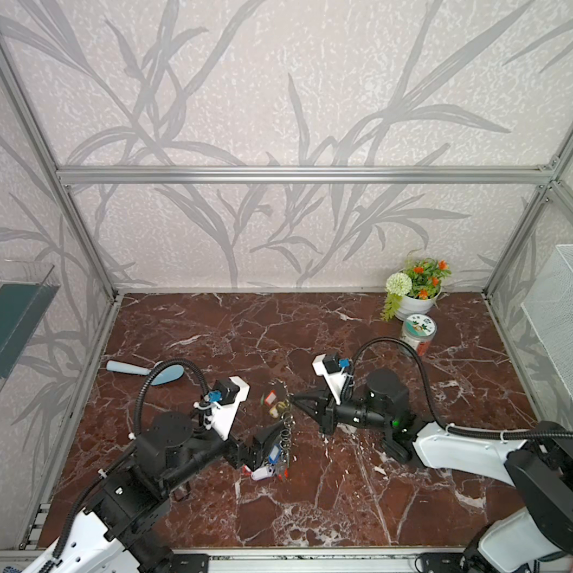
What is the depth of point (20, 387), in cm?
86.8
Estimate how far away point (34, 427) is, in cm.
91.8
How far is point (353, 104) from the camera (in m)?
0.88
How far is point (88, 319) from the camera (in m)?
1.17
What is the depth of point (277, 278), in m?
1.26
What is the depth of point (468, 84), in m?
0.84
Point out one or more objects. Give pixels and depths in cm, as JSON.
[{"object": "potted artificial flower plant", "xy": [414, 289], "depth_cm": 106.6}]
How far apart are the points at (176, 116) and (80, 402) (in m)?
0.73
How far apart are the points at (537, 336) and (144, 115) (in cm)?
99.6
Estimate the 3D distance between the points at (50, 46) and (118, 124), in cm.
17.3
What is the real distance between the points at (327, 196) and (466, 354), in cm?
57.2
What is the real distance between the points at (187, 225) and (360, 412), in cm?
70.5
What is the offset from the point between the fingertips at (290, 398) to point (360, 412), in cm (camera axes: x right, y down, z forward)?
12.7, 1.4, -6.8
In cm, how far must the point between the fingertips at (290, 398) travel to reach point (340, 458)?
21.8
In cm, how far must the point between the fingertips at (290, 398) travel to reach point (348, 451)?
22.5
